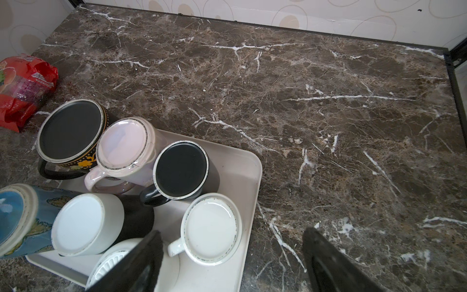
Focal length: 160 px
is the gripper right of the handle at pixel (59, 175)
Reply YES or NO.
YES
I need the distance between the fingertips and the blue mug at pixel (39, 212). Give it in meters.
0.277 m
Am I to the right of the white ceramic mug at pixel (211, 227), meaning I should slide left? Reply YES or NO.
YES
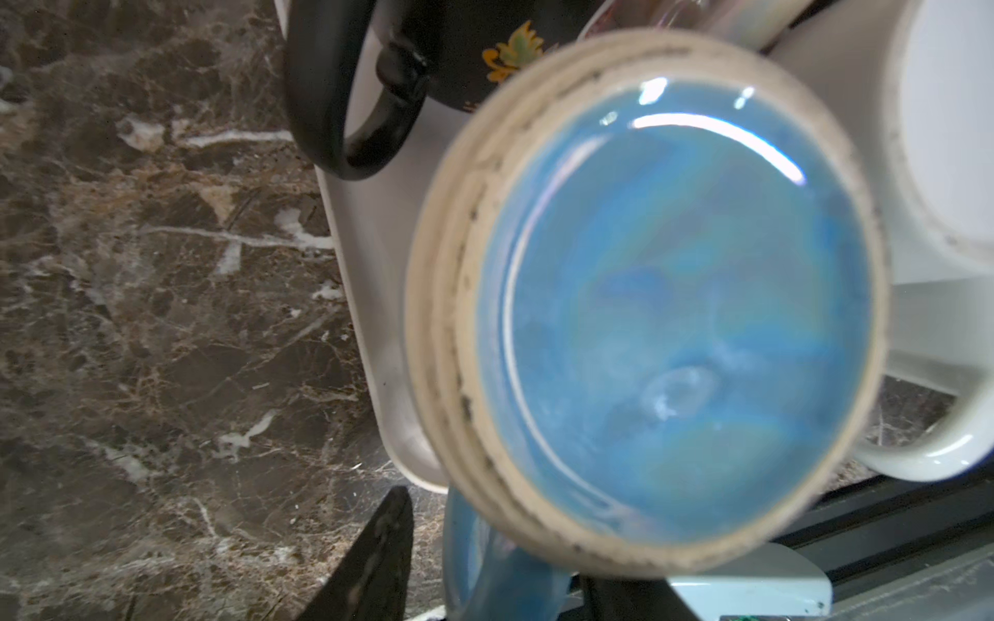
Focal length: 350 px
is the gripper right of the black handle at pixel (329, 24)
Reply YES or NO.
YES
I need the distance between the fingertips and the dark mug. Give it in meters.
0.130 m
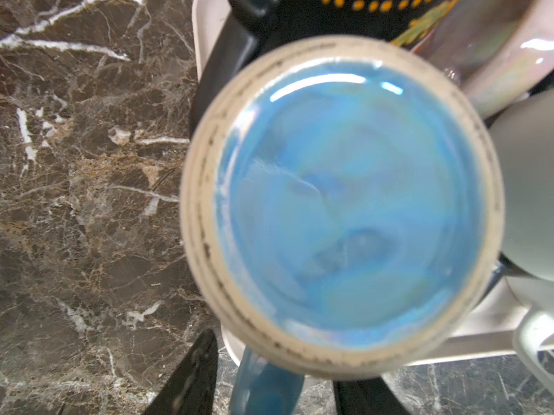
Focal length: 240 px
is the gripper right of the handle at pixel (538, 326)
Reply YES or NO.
NO
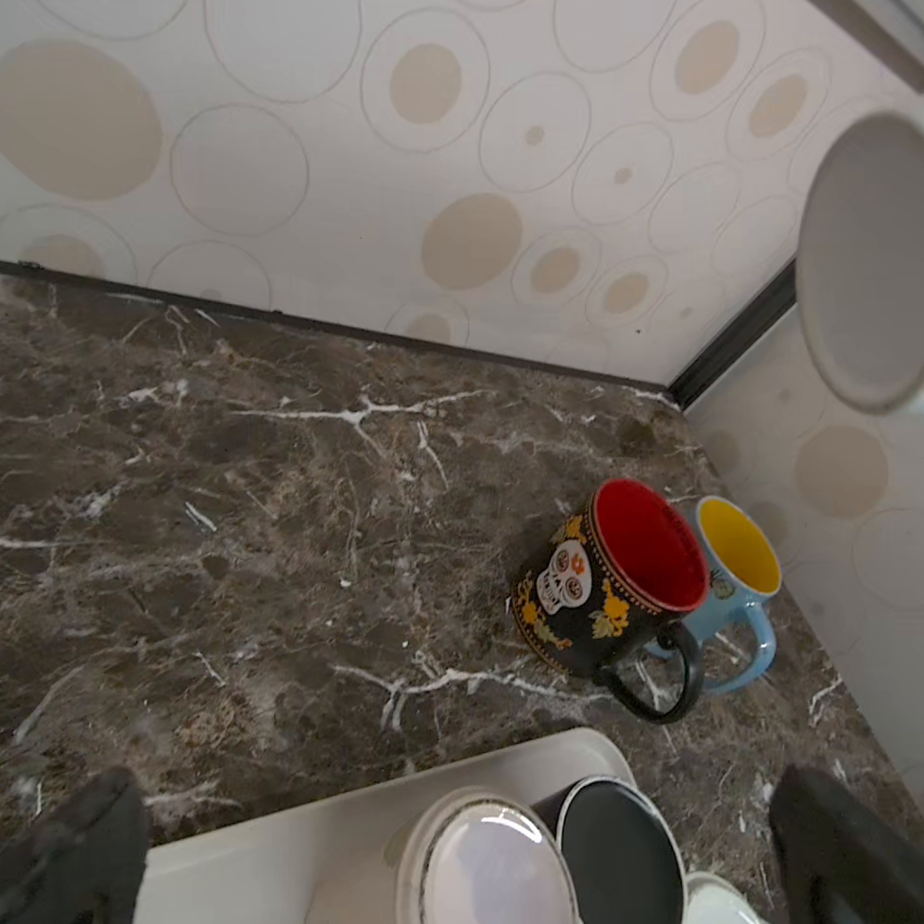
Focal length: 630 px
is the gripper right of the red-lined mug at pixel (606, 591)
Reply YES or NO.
NO
